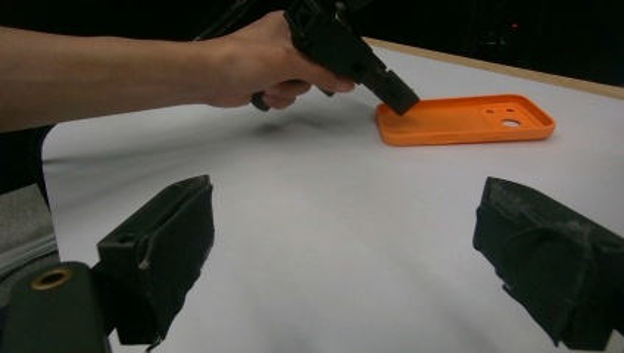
Input: depth from camera for the spot at pixel (318, 327)
Output: about 165 mm
Input: What's the distance to the spot at pixel (470, 163) from the camera position?
Output: about 264 mm
Input: Does the spot at pixel (593, 174) lie farther from the camera than the spot at pixel (164, 264)? (Y/N)
Output: Y
Input: Can you measure the spot at pixel (209, 174) to the spot at pixel (164, 264)?
Output: about 226 mm
Input: How far off is the spot at pixel (209, 174) from whoever took this picture?
Output: about 283 mm
Input: Report the depth value at the spot at pixel (545, 272).
Output: about 69 mm
Input: I'd like the distance from the camera to the spot at pixel (499, 233).
Output: about 83 mm
Input: how far between the spot at pixel (545, 272) and the spot at pixel (499, 233)
Output: about 15 mm
